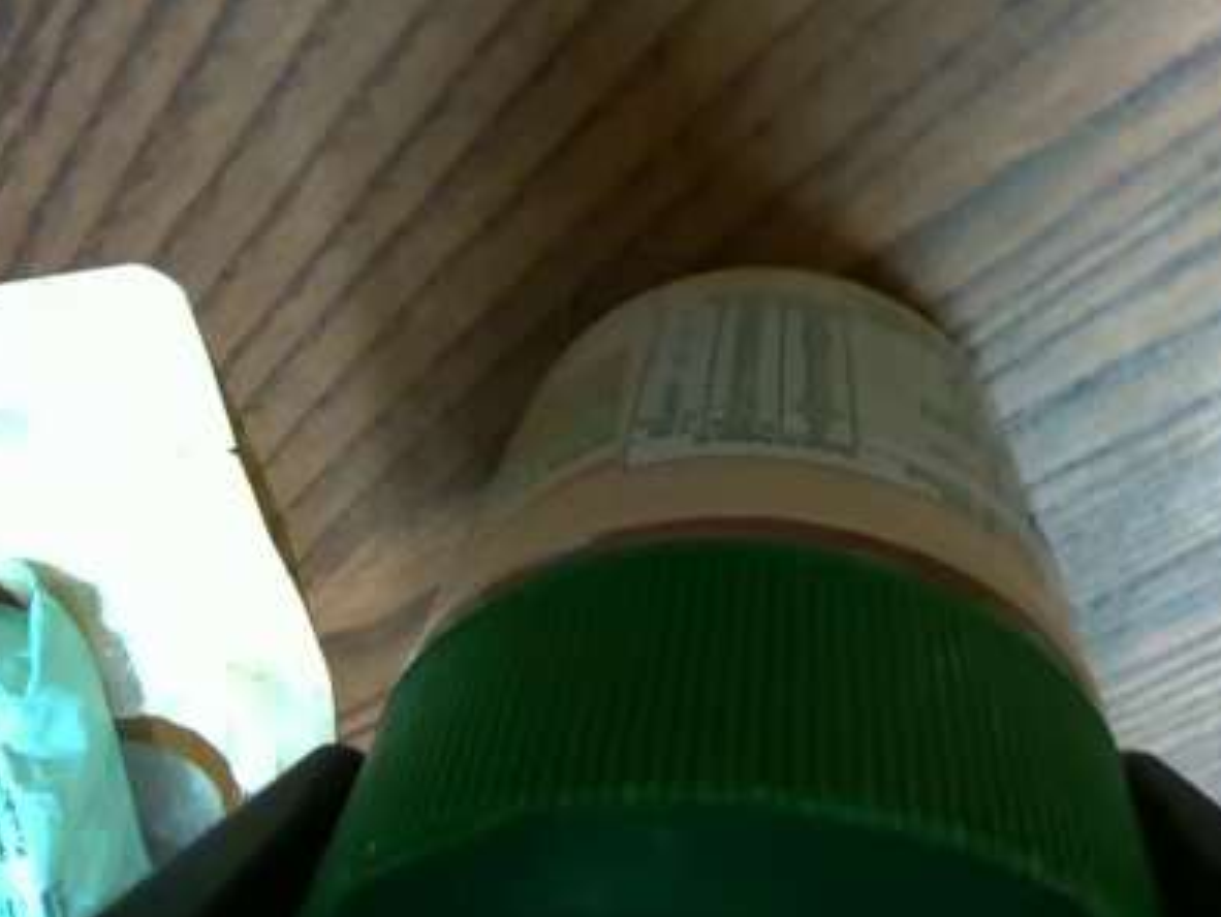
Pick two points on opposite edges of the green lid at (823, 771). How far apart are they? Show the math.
Physical size ~ 5.5 cm
Edge pixels: (364, 771), (1117, 771)
Size in pixels = 1117 - 364 = 753 px
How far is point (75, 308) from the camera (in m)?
0.136
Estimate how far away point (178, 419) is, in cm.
14.2
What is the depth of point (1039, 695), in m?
0.074
